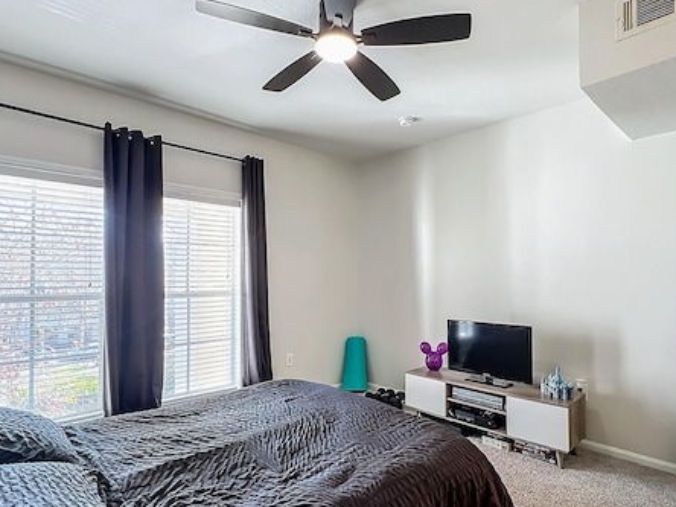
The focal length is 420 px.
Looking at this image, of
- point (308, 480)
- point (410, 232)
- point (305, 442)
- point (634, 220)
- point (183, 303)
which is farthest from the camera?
point (410, 232)

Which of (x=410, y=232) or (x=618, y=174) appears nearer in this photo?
(x=618, y=174)

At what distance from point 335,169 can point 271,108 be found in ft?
4.51

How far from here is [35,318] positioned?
2853 millimetres

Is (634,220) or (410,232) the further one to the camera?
(410,232)

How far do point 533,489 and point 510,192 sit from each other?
2350 mm

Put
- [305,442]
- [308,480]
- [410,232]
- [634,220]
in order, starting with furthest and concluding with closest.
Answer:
[410,232]
[634,220]
[305,442]
[308,480]

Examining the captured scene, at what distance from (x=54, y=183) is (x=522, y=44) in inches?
124

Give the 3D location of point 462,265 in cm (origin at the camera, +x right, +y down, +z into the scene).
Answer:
(121, 13, 402)

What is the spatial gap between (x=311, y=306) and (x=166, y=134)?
211cm

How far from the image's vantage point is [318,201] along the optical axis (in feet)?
15.1

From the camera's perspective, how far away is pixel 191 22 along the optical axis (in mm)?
2377

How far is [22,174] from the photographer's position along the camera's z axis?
2.86m

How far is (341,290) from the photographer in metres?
4.79

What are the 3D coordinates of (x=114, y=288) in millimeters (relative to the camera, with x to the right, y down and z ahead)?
(-1559, 254, 3027)

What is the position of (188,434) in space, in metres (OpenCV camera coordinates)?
(-0.69, 0.84, 1.94)

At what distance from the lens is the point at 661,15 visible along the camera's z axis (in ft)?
6.22

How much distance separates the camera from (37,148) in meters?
2.92

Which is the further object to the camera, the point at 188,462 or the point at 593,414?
the point at 593,414

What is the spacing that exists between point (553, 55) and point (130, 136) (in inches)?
116

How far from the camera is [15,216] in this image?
284 centimetres

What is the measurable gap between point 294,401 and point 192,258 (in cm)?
180

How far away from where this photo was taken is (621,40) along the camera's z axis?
79.4 inches
